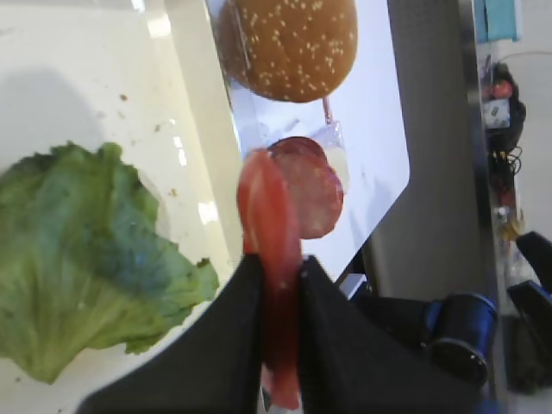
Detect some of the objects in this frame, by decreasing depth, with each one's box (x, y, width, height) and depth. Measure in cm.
1. teal box: [485, 0, 36, 41], 131.1 cm
2. red salami slice: [269, 136, 59, 26], 29.2 cm
3. red salami slice: [273, 153, 70, 87], 27.3 cm
4. brown burger bun: [217, 0, 141, 103], 25.3 cm
5. white cutting board: [0, 0, 236, 414], 20.7 cm
6. green lettuce leaf: [0, 144, 218, 239], 17.4 cm

